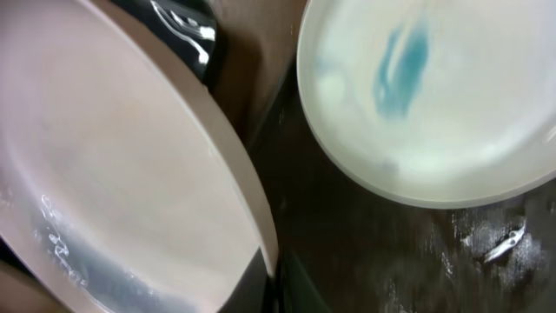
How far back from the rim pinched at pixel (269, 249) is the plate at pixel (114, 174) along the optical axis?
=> 3.5 centimetres
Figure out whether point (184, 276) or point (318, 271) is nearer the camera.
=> point (184, 276)
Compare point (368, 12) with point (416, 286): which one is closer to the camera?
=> point (368, 12)
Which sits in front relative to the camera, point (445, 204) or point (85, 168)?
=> point (85, 168)
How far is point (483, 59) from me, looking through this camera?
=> 18.8 centimetres
